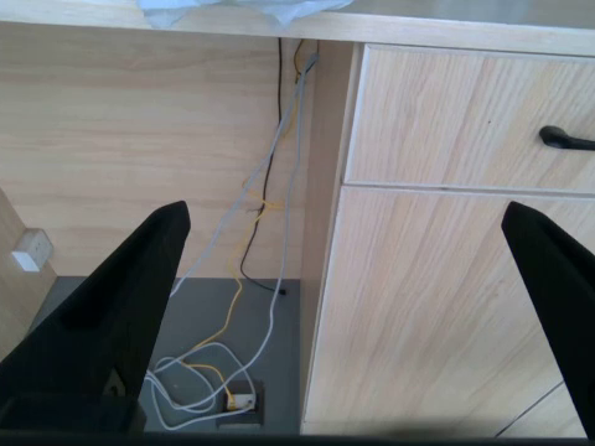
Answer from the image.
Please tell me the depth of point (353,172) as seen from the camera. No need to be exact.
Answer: Maybe 35 centimetres.
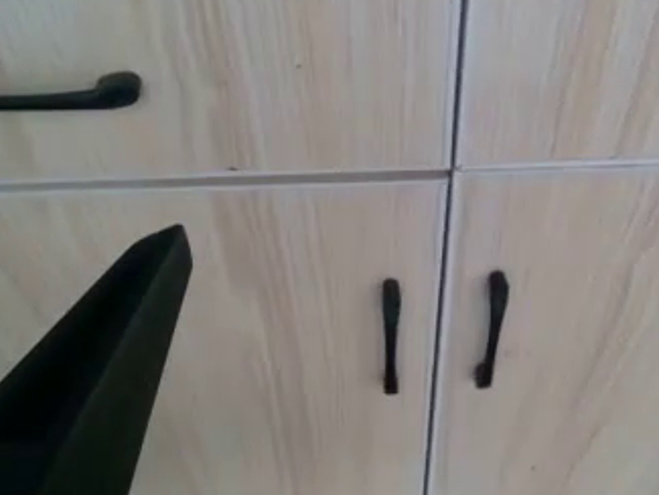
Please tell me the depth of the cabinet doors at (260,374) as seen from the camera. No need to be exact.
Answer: Maybe 51 centimetres.
